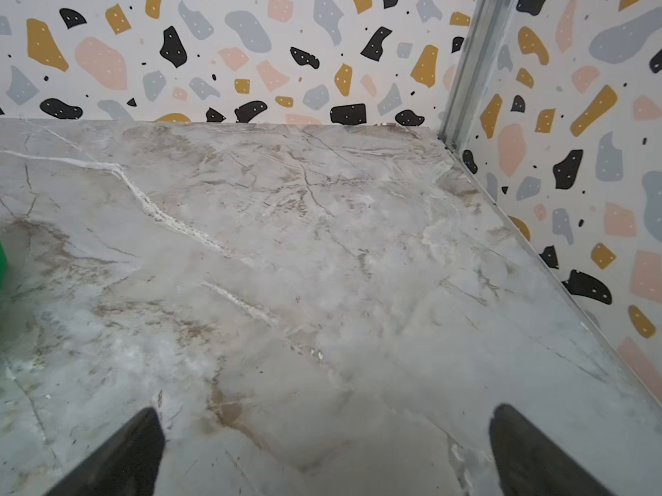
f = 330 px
* **estimated depth of point (x=144, y=151):** 0.39 m
* **shallower of point (x=608, y=287) and point (x=551, y=436):** Point (x=551, y=436)
* **point (x=439, y=151) range from camera:** 0.46 m
* **sensor-to-point (x=514, y=262) distance:** 0.31 m
* **depth at point (x=386, y=235):** 0.32 m
* **camera range to point (x=4, y=237):** 0.27 m
